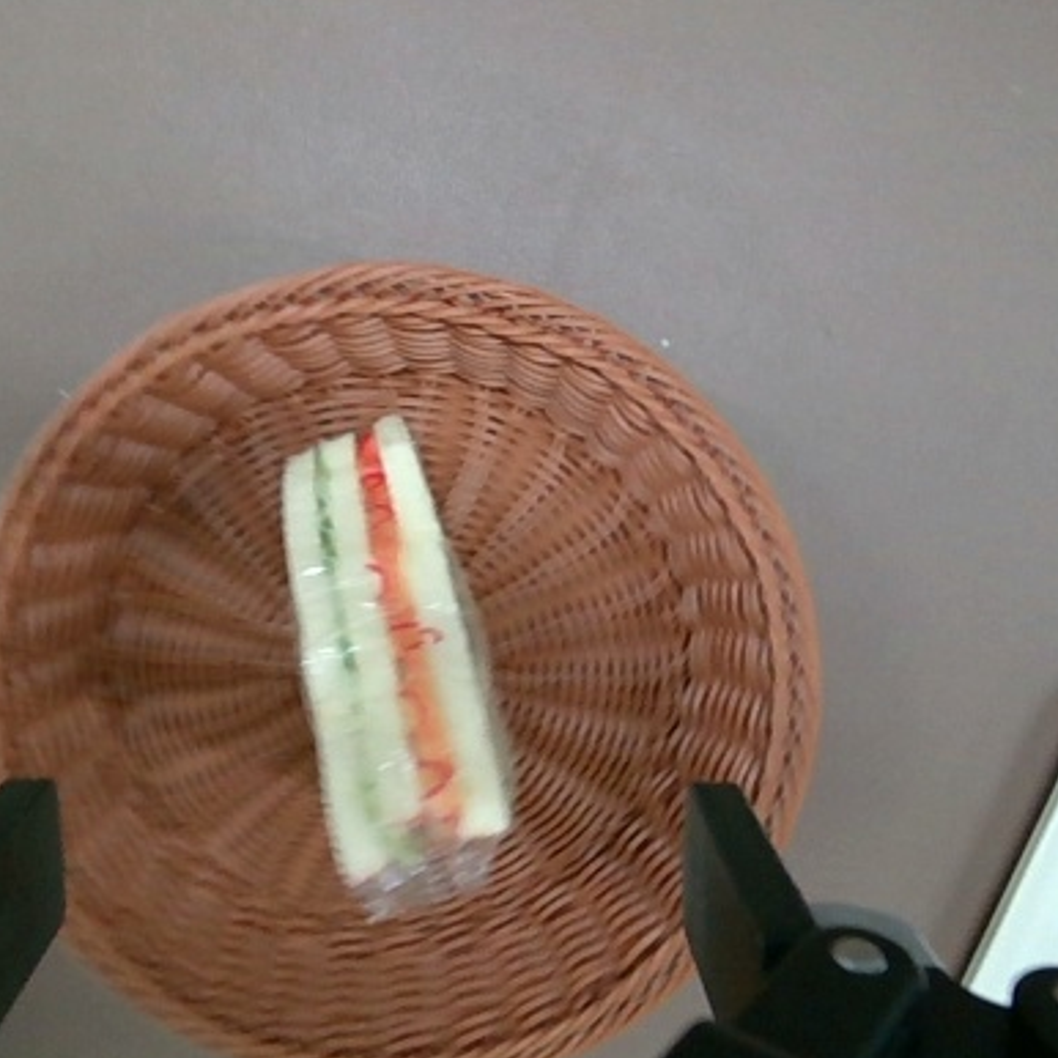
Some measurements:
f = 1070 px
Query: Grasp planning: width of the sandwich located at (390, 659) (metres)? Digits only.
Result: 0.055
